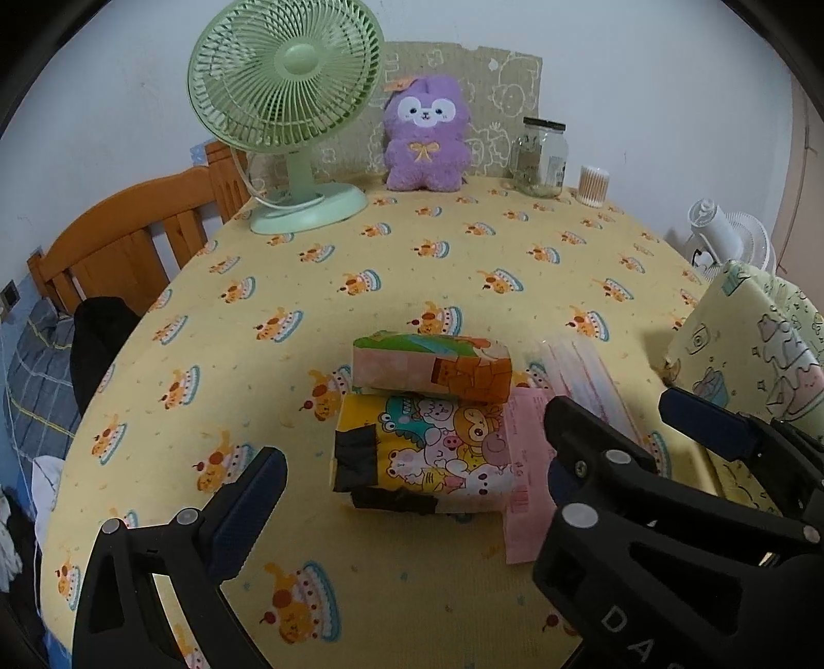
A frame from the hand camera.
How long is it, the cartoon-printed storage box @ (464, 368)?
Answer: 6.9 cm
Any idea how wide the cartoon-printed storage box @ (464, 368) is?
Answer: 2.8 cm
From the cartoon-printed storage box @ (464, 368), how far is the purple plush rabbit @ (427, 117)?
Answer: 45.2 cm
